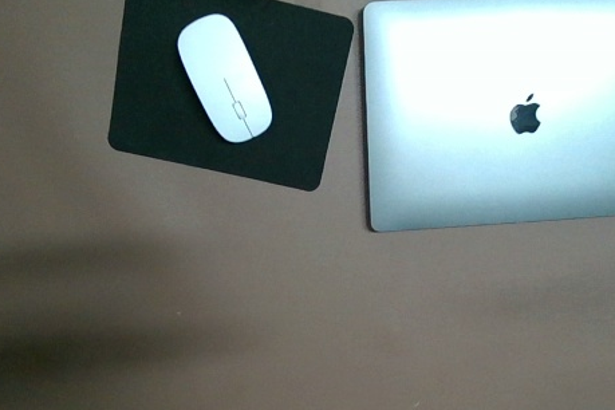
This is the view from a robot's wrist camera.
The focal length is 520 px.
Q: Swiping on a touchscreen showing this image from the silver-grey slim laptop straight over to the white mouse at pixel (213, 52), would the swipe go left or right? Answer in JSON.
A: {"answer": "left"}
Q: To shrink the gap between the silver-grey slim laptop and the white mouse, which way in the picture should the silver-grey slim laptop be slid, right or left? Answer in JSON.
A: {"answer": "left"}
